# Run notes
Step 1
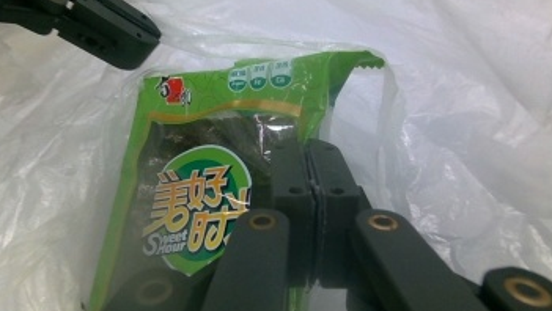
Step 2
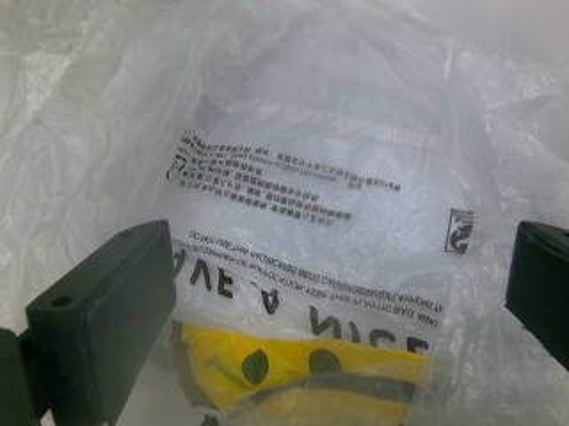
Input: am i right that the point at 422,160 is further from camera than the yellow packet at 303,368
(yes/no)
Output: Yes
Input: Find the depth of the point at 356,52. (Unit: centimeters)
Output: About 21.7 cm
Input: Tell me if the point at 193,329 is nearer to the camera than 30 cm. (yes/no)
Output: Yes
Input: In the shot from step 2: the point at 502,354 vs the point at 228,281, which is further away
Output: The point at 228,281
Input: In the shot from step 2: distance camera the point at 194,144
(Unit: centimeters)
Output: About 19.9 cm
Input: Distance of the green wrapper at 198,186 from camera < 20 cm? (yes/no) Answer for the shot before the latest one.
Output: Yes
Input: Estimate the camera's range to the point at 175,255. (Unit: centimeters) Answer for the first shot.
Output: About 11.7 cm
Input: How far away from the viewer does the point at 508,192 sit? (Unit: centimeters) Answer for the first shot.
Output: About 17.1 cm
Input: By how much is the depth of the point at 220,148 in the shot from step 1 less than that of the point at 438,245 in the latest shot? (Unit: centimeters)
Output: 3.8 cm
